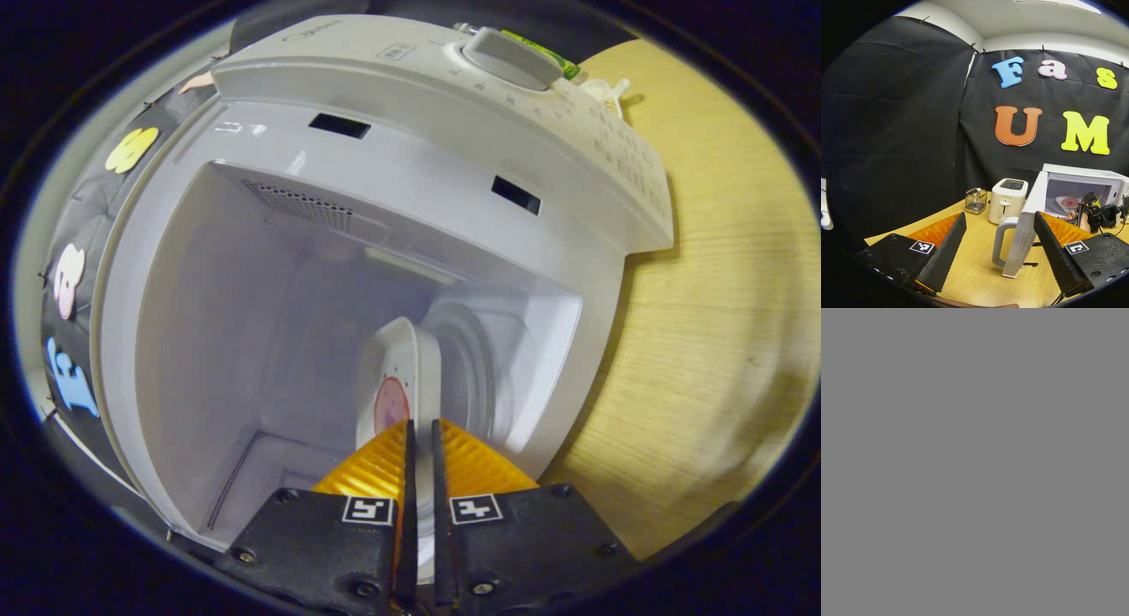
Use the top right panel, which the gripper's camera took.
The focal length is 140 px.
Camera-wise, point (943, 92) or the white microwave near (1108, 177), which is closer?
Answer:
white microwave near (1108, 177)
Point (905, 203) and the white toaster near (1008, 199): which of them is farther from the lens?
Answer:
point (905, 203)
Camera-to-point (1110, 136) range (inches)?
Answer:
20.9
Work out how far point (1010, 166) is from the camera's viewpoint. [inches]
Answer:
32.5
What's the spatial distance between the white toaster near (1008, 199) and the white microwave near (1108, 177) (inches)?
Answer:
14.8
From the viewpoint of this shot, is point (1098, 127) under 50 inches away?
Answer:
yes
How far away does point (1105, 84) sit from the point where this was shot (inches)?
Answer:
20.2
